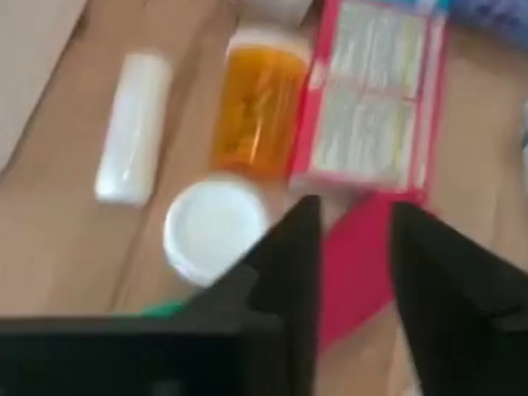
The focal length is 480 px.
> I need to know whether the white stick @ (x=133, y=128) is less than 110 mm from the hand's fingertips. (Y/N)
N
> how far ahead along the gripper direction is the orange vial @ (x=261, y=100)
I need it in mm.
155 mm or so.
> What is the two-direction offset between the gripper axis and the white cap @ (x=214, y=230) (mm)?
It's 51 mm left and 53 mm down.
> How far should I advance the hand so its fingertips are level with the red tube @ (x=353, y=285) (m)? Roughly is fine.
I'd say 0.10 m.
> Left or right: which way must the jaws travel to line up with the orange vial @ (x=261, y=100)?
Left, as far as I can tell.
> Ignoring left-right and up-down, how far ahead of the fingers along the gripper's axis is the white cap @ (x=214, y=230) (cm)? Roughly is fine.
Approx. 8 cm.
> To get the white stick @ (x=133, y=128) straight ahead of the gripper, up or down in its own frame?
Move the gripper down.
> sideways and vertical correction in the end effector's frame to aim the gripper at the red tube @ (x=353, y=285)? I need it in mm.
It's 9 mm right and 92 mm down in the gripper's frame.
